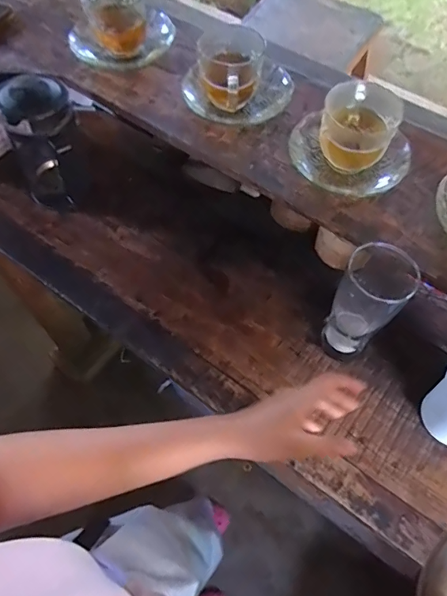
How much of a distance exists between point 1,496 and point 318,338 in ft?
1.277

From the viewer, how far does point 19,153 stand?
0.700 metres

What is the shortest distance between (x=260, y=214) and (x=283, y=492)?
3.112 feet

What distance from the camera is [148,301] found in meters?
0.607

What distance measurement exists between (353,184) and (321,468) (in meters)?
0.324

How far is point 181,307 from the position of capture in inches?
23.44

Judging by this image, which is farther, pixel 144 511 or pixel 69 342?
pixel 69 342

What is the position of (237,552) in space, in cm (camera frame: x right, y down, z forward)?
(3.7, 67.3, 118.9)

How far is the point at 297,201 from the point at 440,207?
0.153 meters

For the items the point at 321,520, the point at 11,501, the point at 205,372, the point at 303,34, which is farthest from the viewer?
the point at 321,520

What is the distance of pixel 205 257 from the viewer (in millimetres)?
647

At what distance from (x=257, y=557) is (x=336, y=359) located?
2.791ft

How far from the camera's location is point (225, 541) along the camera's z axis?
3.981ft

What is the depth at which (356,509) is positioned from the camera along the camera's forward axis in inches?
19.03

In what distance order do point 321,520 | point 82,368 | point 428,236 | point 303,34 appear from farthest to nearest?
point 82,368 → point 321,520 → point 303,34 → point 428,236

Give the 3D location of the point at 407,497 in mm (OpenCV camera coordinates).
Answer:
(201, 219, 490)

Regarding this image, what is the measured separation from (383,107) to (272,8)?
823 millimetres

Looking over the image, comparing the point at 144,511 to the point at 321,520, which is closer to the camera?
the point at 144,511

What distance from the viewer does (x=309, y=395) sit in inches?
16.90

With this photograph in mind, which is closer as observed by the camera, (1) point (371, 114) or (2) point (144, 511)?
(1) point (371, 114)

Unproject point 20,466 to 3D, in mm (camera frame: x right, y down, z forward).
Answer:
(-162, 134, 360)

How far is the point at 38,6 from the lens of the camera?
27.69 inches

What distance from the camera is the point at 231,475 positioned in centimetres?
129.6
